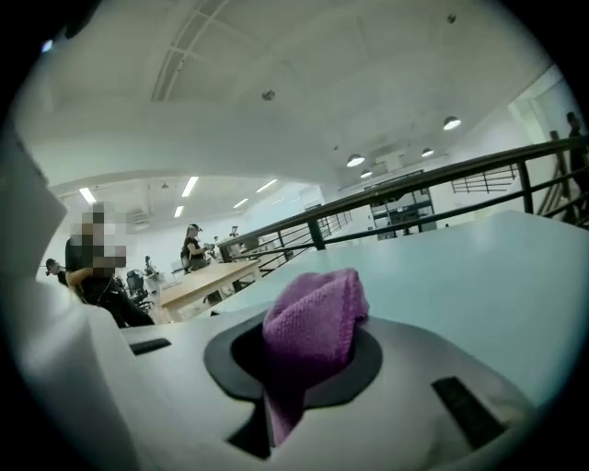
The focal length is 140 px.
Q: Distance, point [367, 135] to point [252, 163]? Answer in m. Number only.
A: 3.93
Q: From the camera, how far is point [413, 259]? Answer in m. Number only.
A: 0.34
Q: i need the depth for point [252, 163]
Answer in m. Number only.
A: 2.62
